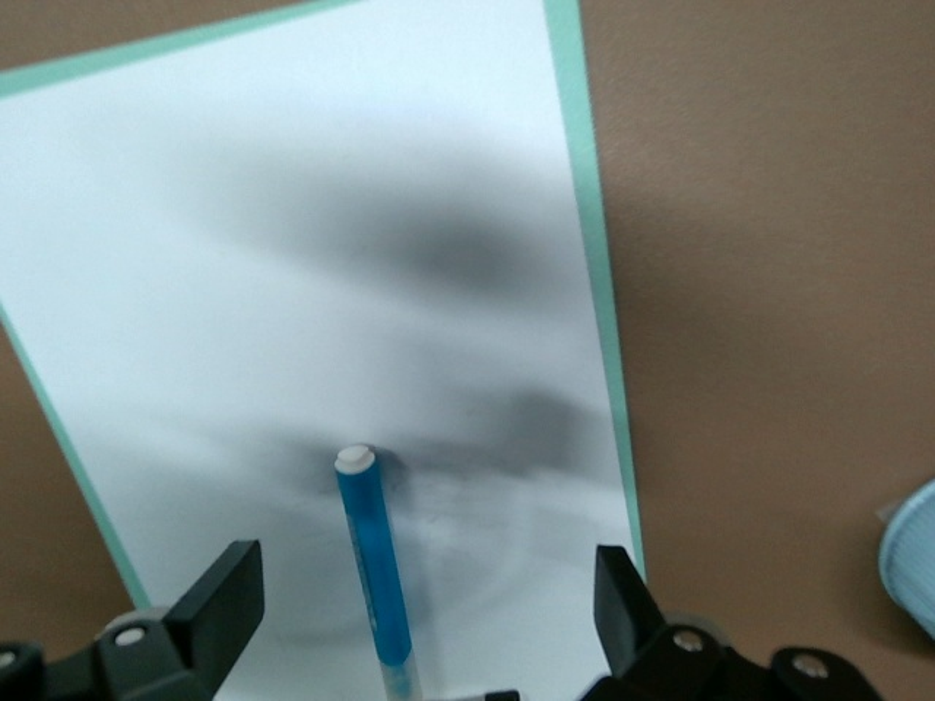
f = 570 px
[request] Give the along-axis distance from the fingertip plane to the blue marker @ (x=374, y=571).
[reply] 5.6 cm or so.
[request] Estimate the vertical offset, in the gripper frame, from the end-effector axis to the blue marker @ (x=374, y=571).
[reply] You'd move 3.4 cm down.
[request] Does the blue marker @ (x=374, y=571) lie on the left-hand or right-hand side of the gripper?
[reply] left
